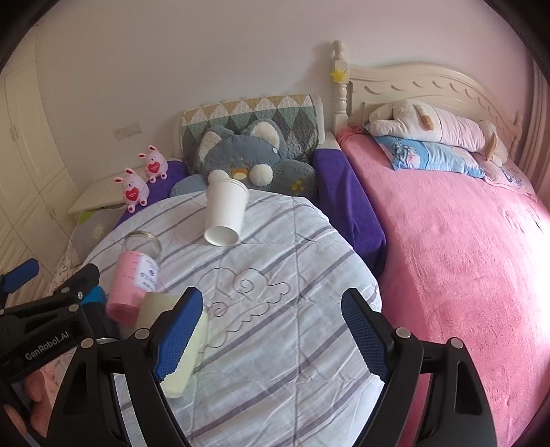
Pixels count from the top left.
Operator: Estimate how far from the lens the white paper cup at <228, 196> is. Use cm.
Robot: 32.2 centimeters from the camera.
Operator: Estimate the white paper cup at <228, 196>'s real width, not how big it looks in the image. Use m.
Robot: 0.059 meters, roughly.
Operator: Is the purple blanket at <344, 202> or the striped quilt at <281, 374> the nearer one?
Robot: That would be the striped quilt.
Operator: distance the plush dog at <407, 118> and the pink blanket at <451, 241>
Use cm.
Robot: roughly 62.5 centimeters
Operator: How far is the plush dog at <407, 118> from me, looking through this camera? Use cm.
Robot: Roughly 71.6 centimeters.
